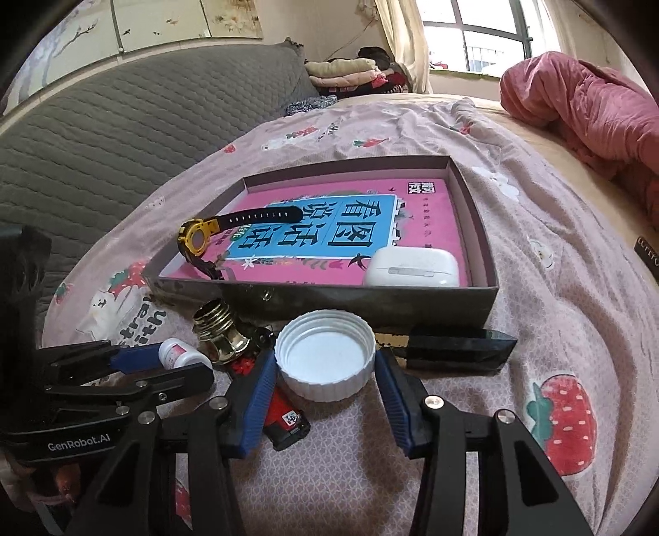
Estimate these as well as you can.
distance camera the upturned white jar lid near (325, 355)
I need it in centimetres. Number only. -> 12.6
Find the depth of the black crystal near (453, 349). I need it in centimetres. Number only. -> 11.7
Identify the one closer to the camera: the spot at pixel (439, 376) or the spot at pixel (222, 373). -> spot at pixel (439, 376)
Pick the farther one: the spot at pixel (405, 402) or the spot at pixel (229, 250). -> spot at pixel (229, 250)
Between the spot at pixel (429, 123) and the spot at pixel (253, 110), what's closest to the camera? -> spot at pixel (429, 123)
Length of the straight line joining the upturned white jar lid near (325, 355) and the black crystal near (453, 349)? I need it in centimetres. Number only. -> 6.7
How far does the camera sit from the spot at pixel (268, 419)? I need it in centimetres. Number only. -> 12.2
